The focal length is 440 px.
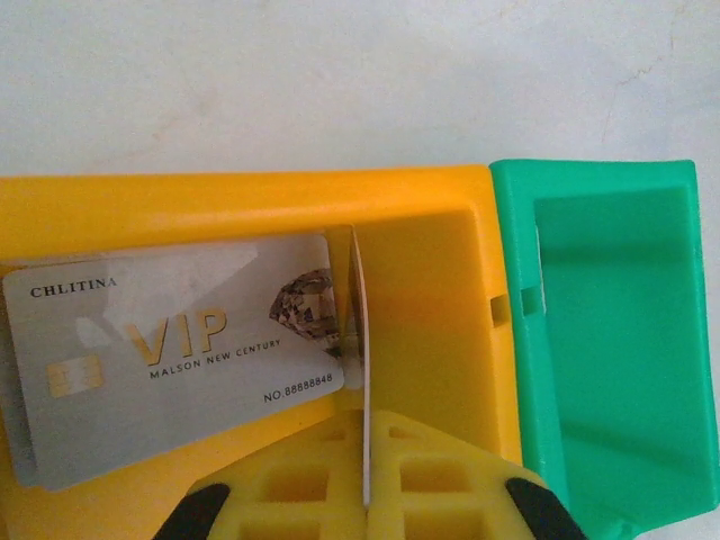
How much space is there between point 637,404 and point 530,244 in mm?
135

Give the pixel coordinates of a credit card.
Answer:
[359, 326]

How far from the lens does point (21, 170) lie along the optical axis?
0.114 meters

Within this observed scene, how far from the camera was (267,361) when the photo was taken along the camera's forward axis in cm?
13.7

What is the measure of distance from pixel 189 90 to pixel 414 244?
0.087m

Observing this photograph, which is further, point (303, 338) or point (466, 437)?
point (303, 338)

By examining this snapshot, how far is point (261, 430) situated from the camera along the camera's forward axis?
0.147 meters

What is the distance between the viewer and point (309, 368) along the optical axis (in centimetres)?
14.5

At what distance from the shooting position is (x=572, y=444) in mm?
222

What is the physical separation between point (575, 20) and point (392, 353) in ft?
0.822

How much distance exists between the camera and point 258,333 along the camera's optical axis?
0.135m

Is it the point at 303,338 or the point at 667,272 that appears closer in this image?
the point at 303,338

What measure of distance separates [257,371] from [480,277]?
0.073 meters

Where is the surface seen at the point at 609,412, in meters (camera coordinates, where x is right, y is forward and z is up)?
(0.116, 0.206, -0.067)

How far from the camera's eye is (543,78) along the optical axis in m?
0.247

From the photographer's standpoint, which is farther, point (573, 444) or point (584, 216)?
point (573, 444)

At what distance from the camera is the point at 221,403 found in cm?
12.9

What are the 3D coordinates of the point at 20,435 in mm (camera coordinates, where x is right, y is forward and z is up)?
(-81, 105, -40)
